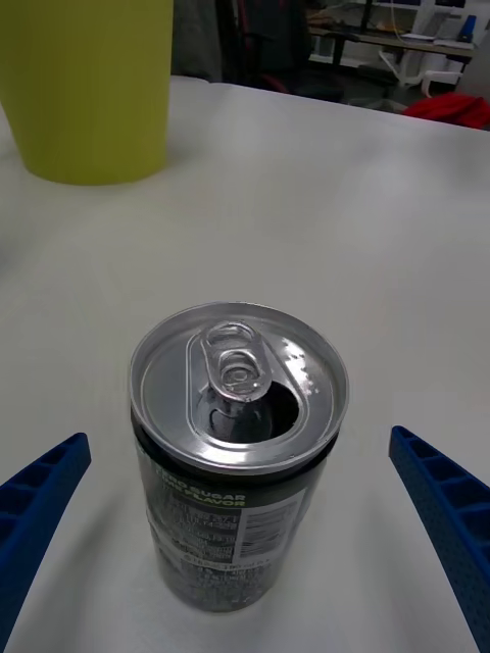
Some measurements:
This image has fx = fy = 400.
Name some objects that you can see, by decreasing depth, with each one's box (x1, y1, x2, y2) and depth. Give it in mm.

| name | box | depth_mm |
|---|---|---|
| black office chair | [356, 64, 398, 99] | 3751 |
| wooden desk | [310, 27, 475, 65] | 2821 |
| black office chair | [238, 0, 343, 102] | 2326 |
| red cloth | [403, 93, 490, 129] | 2050 |
| yellow-green bucket | [0, 0, 173, 185] | 344 |
| silver black soda can | [130, 303, 348, 611] | 91 |

